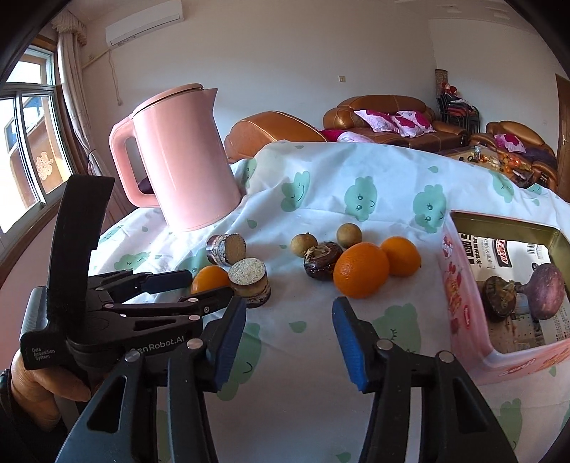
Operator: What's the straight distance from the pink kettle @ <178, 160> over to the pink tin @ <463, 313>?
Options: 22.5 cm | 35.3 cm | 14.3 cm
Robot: 35.3 cm
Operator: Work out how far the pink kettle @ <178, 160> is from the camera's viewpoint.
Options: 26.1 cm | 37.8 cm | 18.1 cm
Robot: 26.1 cm
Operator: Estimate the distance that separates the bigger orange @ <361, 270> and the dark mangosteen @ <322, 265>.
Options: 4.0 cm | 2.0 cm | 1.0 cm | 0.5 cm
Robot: 4.0 cm
